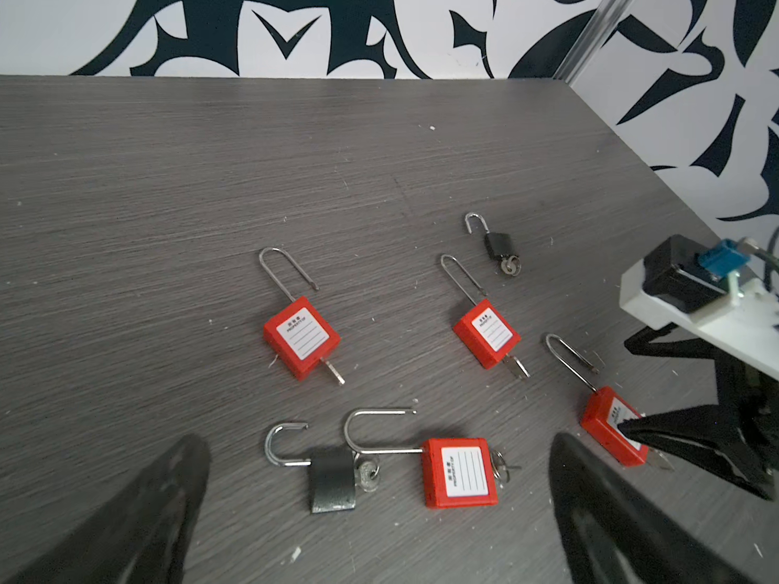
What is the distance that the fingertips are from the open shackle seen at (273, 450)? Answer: 17.3 cm.
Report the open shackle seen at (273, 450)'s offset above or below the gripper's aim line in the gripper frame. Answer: Down by 12.9 cm.
